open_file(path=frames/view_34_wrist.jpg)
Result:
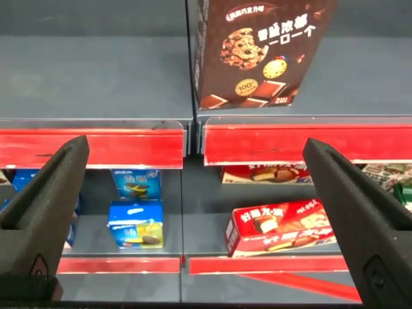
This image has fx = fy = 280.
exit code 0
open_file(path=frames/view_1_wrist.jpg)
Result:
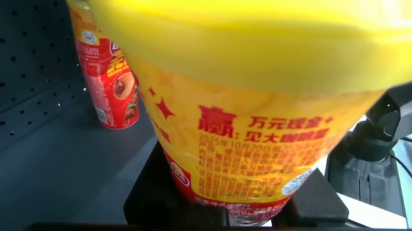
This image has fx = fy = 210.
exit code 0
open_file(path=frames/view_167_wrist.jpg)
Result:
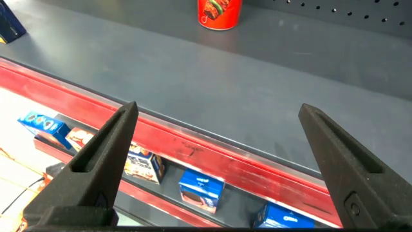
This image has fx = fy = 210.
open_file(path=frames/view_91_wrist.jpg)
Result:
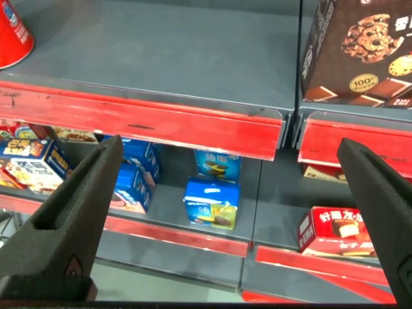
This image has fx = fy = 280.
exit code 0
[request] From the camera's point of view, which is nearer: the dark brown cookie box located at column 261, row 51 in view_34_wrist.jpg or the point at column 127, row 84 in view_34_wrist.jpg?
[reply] dark brown cookie box located at column 261, row 51 in view_34_wrist.jpg
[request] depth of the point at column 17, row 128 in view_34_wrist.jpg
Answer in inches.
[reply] 10
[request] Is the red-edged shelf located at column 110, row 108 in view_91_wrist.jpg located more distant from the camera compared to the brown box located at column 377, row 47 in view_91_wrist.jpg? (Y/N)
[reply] Y.
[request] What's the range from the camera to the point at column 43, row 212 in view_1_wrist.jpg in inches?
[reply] 10
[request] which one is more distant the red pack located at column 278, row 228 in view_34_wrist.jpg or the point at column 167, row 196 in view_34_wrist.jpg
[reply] point at column 167, row 196 in view_34_wrist.jpg
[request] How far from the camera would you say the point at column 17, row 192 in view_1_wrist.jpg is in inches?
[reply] 11
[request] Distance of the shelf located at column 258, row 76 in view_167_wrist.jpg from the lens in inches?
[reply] 13
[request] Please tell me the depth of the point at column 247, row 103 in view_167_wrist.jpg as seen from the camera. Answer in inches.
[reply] 11
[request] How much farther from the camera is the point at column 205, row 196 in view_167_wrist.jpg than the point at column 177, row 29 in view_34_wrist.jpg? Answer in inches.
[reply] 4
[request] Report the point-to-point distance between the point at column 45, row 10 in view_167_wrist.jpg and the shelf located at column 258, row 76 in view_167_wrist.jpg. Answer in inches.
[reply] 15
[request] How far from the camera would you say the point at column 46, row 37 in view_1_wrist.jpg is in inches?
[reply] 11
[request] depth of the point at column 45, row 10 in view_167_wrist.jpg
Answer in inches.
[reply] 15
